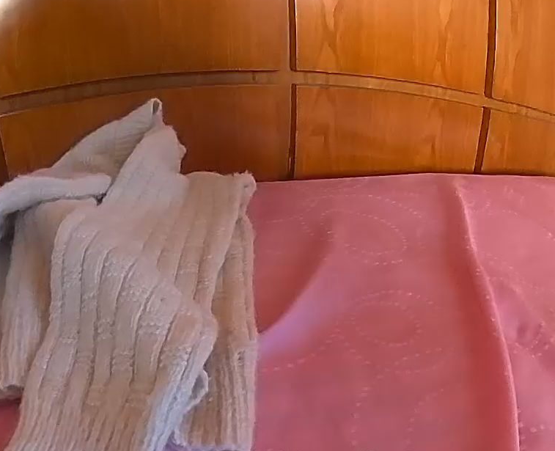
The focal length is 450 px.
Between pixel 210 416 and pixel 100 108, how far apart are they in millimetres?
477

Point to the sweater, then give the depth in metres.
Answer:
(98, 313), 0.278 metres

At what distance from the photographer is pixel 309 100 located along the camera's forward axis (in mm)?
635

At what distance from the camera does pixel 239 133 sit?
2.124ft

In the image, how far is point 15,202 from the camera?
1.141ft

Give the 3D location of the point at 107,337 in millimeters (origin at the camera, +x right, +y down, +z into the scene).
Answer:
(-108, 70, 267)

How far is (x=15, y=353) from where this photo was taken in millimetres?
260

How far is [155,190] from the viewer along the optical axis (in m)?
0.499

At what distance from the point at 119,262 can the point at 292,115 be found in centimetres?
42.1

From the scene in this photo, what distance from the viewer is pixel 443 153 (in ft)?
2.482

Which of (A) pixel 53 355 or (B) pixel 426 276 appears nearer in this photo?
(A) pixel 53 355

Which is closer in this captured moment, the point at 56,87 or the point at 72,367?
the point at 72,367

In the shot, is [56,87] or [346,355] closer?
[346,355]

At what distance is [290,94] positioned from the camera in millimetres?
647

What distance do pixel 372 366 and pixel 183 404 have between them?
142 millimetres

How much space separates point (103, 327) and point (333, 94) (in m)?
0.493

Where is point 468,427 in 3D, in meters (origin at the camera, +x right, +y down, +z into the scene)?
(0.136, 0.122, 0.265)

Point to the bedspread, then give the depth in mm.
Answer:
[487, 357], 325 mm

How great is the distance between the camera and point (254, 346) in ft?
0.948
